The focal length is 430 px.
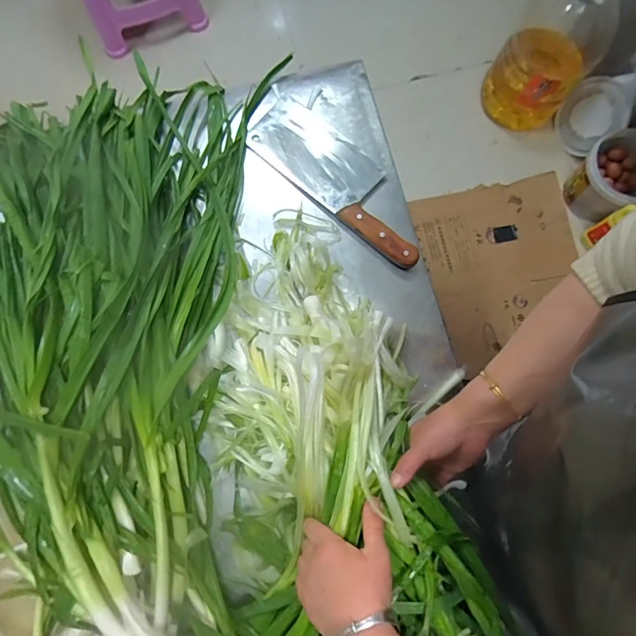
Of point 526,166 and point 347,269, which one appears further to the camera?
point 526,166

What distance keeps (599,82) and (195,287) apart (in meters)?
1.512

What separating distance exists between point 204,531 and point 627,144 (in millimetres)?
1624

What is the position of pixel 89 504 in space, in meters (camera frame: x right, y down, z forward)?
(-0.247, 0.202, 0.462)

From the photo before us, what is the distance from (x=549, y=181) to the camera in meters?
1.485

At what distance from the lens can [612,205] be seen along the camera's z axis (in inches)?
50.83

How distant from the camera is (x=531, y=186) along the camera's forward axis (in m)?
1.481

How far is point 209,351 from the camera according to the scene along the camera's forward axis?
1.803 feet

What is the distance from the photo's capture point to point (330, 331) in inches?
20.48

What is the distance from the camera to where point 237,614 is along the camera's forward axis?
1.644 feet

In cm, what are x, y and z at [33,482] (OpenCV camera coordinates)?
(-31.2, 18.0, 46.9)

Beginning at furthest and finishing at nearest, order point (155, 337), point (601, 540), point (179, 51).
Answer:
point (179, 51)
point (155, 337)
point (601, 540)

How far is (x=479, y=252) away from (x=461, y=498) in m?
1.076

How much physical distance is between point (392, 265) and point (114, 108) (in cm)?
44.0

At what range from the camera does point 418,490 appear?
460 millimetres

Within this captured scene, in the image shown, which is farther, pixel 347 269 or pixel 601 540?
pixel 347 269

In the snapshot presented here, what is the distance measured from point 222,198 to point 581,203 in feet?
4.343

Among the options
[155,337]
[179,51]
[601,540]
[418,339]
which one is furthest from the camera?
[179,51]

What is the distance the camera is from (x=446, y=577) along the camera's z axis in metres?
0.437

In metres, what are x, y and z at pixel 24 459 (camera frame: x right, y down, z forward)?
(-0.328, 0.159, 0.478)

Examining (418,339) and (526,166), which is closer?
(418,339)

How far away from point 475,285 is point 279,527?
1.131 metres

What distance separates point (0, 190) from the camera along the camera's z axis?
539 mm
